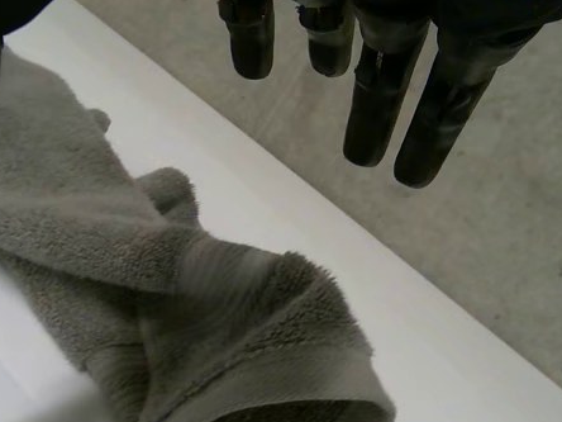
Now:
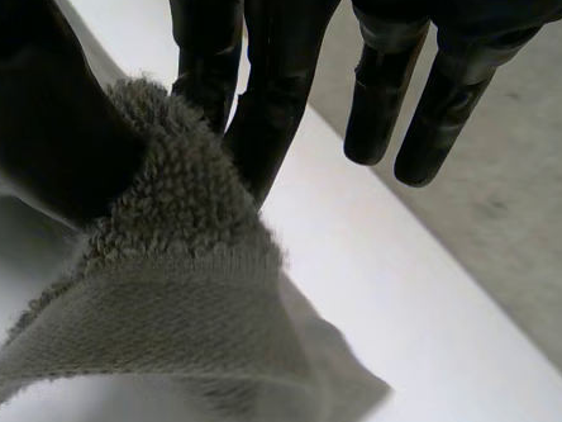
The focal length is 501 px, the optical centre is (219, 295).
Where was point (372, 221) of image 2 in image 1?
[302, 214]
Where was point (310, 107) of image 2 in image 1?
[221, 115]
